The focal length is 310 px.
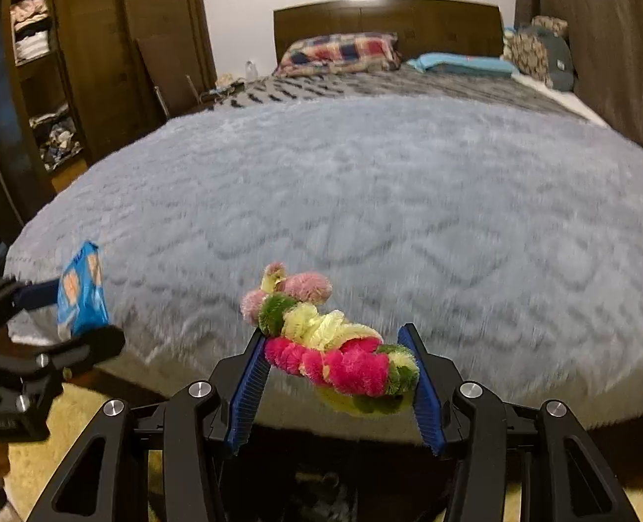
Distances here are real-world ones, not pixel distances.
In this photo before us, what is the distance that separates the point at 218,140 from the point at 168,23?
1.704 m

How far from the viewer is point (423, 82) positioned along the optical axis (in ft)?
3.177

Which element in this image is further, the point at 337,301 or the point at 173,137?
the point at 173,137

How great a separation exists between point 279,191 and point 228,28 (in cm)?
217.7

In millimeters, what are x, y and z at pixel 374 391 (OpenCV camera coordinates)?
(16, 40, 85)

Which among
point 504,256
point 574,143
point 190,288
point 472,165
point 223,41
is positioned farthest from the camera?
point 223,41

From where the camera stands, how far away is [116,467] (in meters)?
0.043

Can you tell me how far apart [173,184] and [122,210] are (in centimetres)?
9.0

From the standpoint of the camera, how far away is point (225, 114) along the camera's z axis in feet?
2.520

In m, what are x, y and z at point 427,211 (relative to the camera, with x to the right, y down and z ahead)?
(0.095, -0.045, 0.260)

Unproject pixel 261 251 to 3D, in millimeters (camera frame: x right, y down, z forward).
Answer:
(-51, -8, 254)

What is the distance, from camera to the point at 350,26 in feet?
4.873

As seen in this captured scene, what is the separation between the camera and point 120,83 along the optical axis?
1.155 m

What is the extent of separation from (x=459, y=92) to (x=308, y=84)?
681 mm

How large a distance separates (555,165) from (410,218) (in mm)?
292

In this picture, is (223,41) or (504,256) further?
(223,41)

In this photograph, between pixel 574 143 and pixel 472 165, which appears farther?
pixel 574 143

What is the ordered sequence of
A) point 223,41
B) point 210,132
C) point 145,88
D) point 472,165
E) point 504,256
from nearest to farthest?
point 504,256 < point 472,165 < point 210,132 < point 145,88 < point 223,41

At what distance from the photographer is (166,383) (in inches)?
10.99

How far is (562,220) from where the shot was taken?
225 millimetres

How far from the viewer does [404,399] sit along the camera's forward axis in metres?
0.091

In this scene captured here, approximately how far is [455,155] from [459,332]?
0.873ft

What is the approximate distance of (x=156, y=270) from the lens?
267mm
